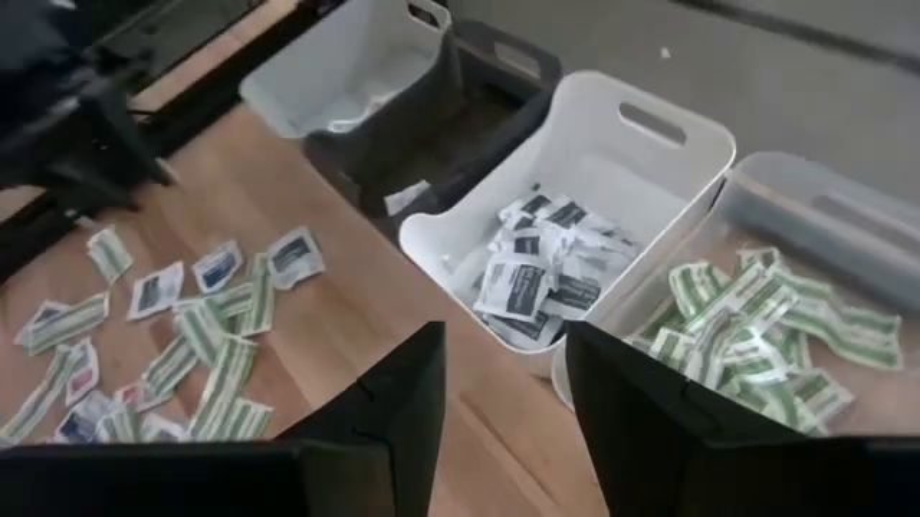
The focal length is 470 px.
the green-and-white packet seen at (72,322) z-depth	46.6 centimetres
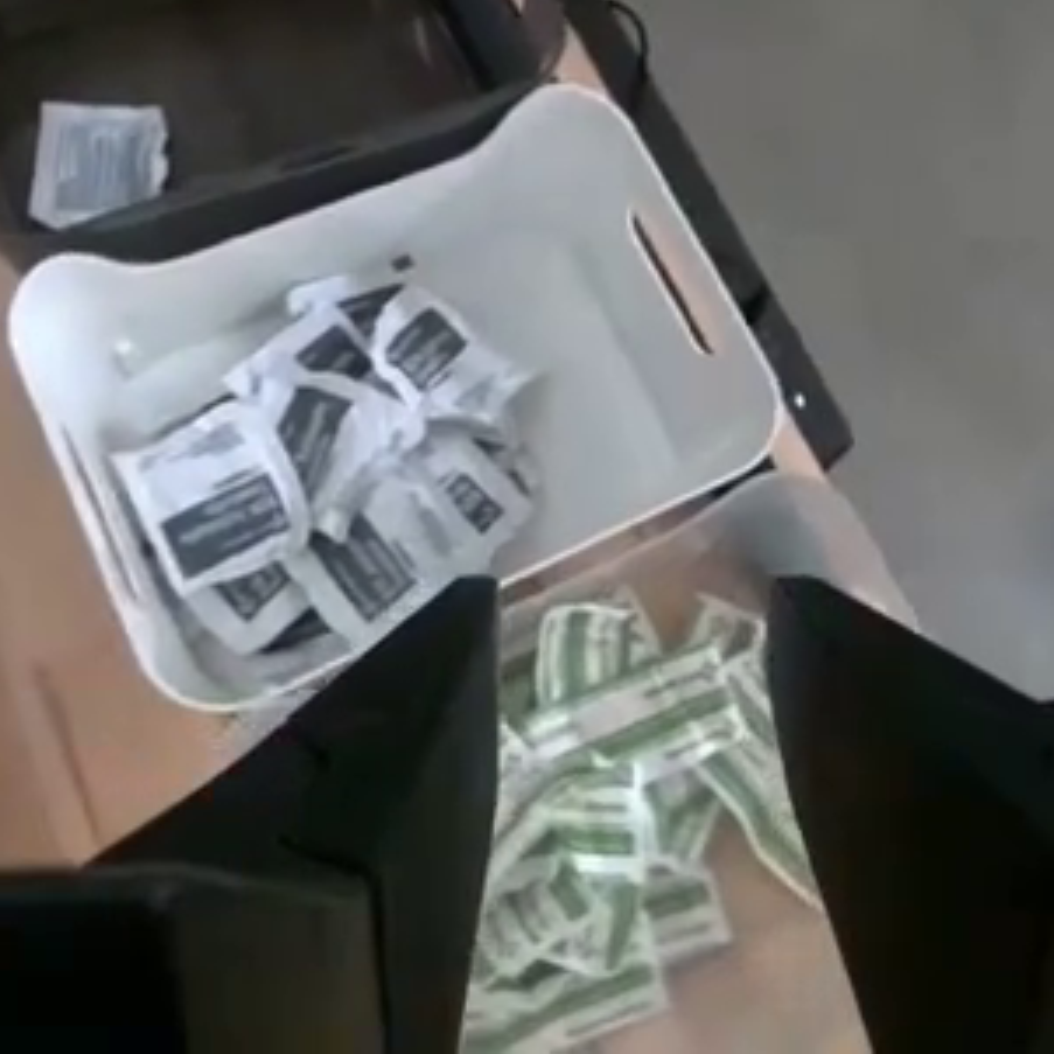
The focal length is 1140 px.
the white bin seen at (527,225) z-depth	41.8 centimetres
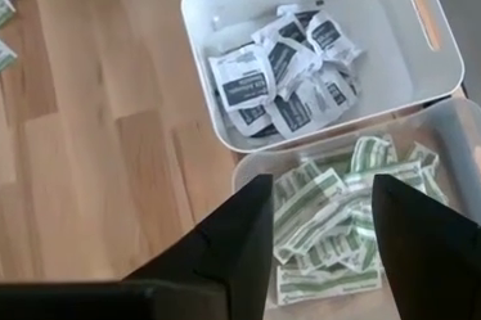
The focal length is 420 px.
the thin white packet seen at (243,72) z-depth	35.1 centimetres
